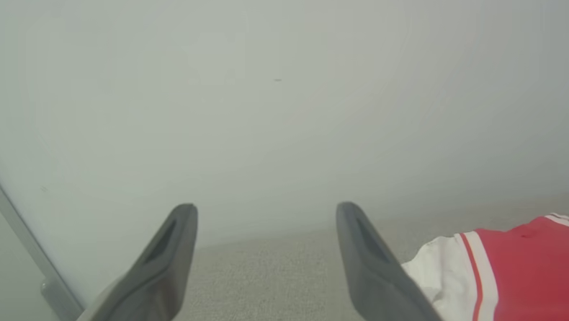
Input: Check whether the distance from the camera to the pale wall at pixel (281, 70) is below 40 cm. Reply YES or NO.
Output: NO
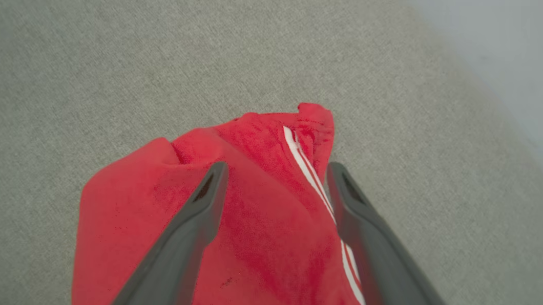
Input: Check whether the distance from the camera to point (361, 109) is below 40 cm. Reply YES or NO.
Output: YES
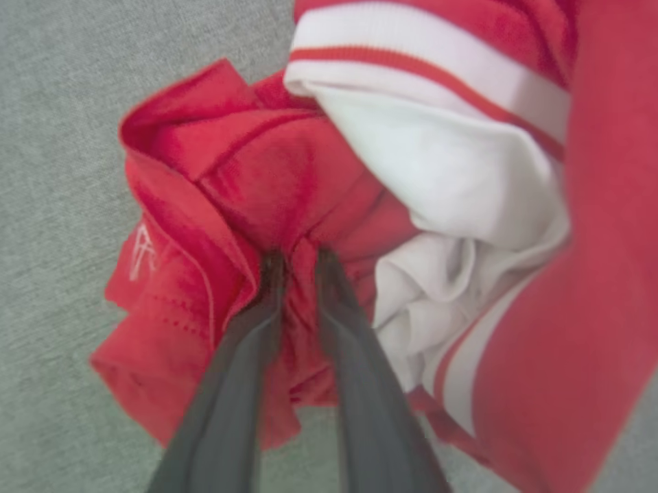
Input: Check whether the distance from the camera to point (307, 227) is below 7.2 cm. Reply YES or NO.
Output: NO
